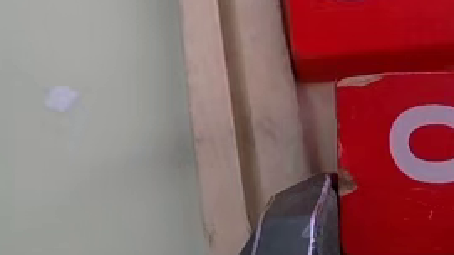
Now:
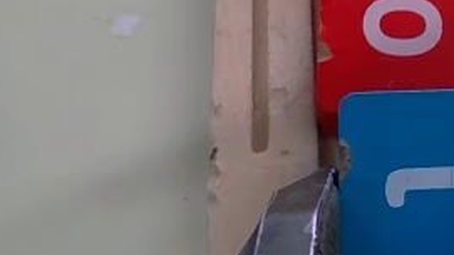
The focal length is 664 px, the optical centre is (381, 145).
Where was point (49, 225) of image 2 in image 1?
out of view
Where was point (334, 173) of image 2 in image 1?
on the gripper
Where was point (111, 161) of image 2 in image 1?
out of view
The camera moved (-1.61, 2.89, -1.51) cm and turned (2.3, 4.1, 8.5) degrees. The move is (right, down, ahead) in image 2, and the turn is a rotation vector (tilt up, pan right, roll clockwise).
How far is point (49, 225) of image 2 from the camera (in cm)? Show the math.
In image 1: out of view, so can't triangulate
Depth ≈ 11.2 cm
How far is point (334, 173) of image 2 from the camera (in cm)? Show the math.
In image 1: it moves with the camera, so can't triangulate
Depth ≈ 9.6 cm
